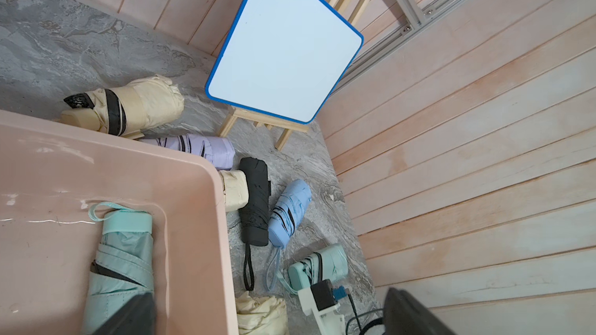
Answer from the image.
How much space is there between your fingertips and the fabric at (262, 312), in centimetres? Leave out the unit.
29.4
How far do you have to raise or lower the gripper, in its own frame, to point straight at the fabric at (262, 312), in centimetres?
down 24.7
